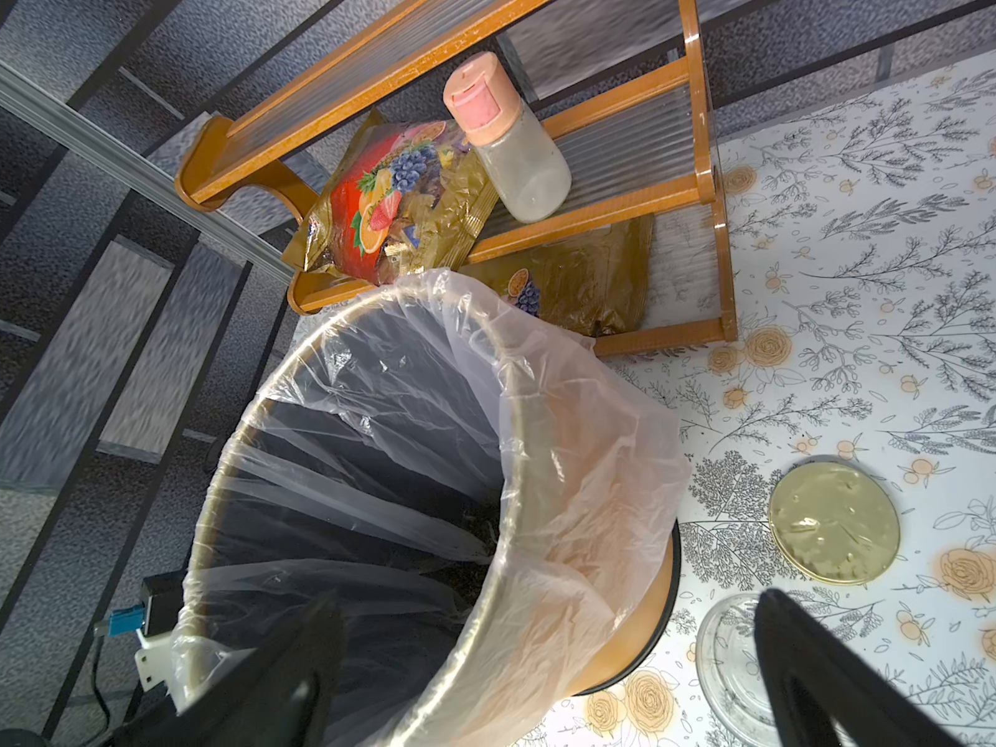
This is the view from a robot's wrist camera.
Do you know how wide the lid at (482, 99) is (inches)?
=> 1.9
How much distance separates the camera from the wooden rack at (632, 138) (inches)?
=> 14.4
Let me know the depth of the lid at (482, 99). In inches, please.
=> 11.6
